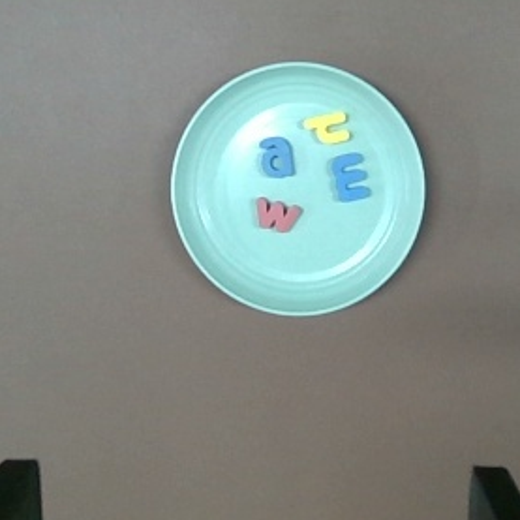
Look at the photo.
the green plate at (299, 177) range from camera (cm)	59
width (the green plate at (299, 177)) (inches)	8
